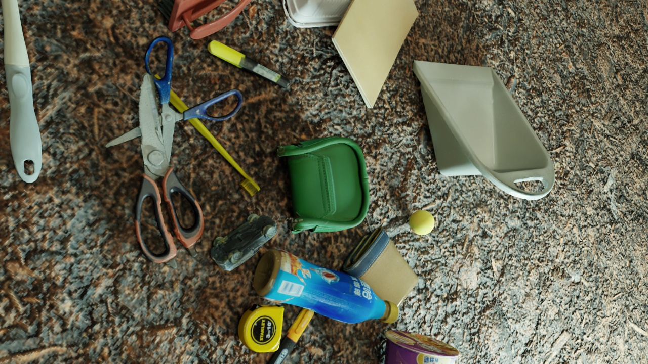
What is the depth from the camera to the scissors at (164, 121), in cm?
55.0
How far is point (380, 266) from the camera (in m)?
0.692
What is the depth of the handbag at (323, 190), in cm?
63.8
